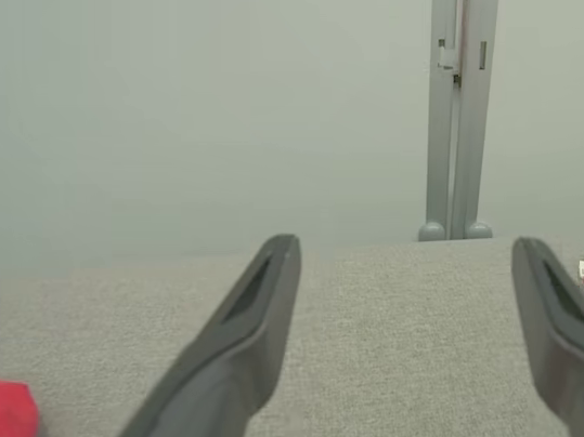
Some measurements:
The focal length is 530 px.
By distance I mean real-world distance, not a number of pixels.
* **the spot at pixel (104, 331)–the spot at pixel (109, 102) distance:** 16 in
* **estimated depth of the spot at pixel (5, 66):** 28 in
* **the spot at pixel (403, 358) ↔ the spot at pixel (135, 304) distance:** 8 in
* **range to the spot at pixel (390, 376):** 12 in
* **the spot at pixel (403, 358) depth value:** 12 in
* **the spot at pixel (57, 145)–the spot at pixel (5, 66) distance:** 4 in
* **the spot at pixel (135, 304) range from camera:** 16 in
